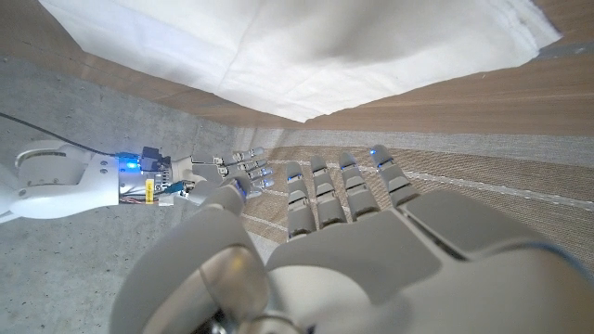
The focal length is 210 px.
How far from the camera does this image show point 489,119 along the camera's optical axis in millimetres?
335

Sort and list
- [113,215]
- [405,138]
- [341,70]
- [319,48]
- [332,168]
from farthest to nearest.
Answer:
1. [113,215]
2. [332,168]
3. [405,138]
4. [341,70]
5. [319,48]

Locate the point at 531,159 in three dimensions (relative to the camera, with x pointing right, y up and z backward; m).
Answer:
(0.415, 0.021, -0.359)

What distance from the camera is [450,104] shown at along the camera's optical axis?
31.1cm

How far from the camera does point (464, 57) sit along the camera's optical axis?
0.198 metres

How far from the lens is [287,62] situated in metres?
0.271

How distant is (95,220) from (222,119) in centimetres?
54.1

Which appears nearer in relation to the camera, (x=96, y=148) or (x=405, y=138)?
(x=405, y=138)

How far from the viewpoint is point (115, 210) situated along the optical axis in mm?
734

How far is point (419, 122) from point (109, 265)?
104.9 cm

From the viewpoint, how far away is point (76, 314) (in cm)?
69.3

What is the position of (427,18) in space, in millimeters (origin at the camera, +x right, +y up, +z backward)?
(108, 114, -165)

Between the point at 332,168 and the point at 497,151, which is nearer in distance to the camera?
the point at 497,151

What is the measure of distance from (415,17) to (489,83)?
152mm

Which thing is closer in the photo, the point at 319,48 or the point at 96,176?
the point at 319,48

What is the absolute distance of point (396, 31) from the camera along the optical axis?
0.603ft

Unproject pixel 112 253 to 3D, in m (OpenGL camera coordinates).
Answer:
(-0.648, -0.269, -0.744)

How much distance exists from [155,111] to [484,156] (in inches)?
38.88

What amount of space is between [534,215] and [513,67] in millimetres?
299

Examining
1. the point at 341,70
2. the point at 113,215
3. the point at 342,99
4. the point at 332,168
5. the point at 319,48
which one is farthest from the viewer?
the point at 113,215

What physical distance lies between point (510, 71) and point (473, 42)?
0.079m

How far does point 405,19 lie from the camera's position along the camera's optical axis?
0.170 m

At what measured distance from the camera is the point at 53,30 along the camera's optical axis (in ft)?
1.107
